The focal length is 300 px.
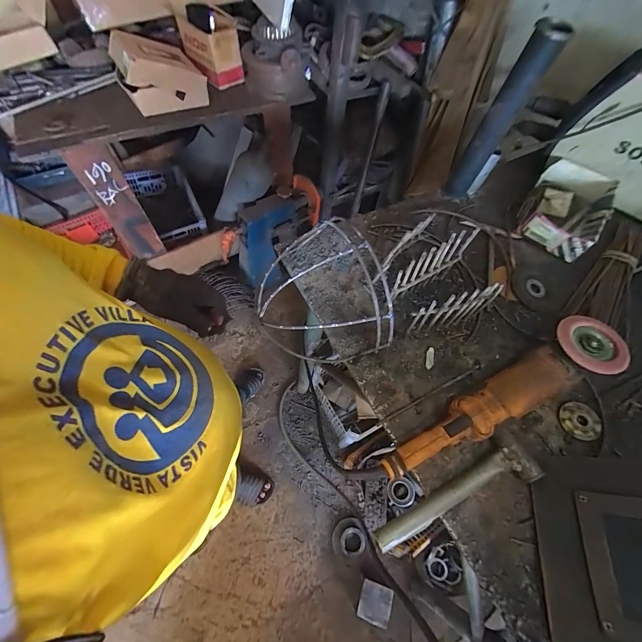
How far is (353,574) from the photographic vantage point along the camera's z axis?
1022 millimetres

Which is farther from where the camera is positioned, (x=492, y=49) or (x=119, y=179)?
(x=119, y=179)

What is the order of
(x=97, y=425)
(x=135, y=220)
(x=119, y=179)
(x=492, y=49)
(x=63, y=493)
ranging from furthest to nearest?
(x=135, y=220), (x=119, y=179), (x=492, y=49), (x=97, y=425), (x=63, y=493)

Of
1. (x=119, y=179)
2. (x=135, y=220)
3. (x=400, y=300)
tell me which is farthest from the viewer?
(x=135, y=220)

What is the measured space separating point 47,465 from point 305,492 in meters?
1.143

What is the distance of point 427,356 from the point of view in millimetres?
496

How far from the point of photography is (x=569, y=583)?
34.2 cm

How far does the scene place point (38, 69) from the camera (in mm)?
969

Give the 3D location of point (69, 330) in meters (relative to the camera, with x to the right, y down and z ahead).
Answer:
(-0.185, 0.007, 0.222)

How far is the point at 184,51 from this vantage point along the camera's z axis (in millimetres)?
1002

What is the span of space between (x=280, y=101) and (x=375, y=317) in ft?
3.105

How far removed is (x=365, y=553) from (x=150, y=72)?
1604 millimetres

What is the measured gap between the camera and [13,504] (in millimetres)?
147

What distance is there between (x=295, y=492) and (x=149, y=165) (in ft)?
5.846

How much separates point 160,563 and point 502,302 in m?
0.607

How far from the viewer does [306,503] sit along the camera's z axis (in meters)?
1.135

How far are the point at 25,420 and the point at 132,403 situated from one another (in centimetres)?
8.2

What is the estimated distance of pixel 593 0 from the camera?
757 mm

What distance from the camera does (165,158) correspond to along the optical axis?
1603 millimetres

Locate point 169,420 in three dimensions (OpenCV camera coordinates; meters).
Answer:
(-0.135, 0.089, 0.269)

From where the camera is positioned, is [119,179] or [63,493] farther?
[119,179]

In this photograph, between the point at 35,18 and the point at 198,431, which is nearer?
the point at 198,431

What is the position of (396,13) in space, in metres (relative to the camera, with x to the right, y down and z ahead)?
(0.281, -1.146, 1.124)
